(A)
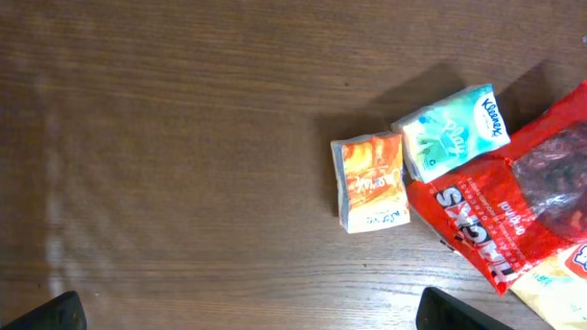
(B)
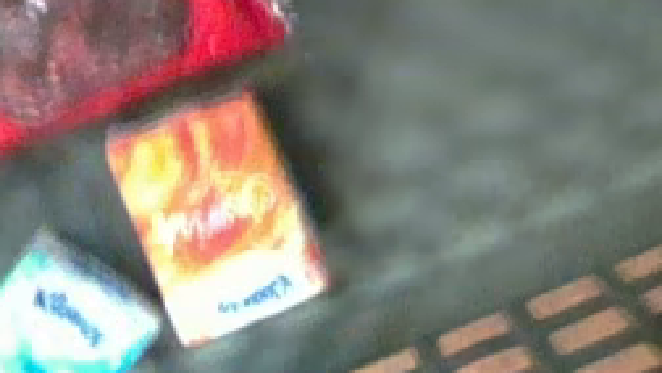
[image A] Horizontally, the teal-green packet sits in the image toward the right.
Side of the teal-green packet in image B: left.
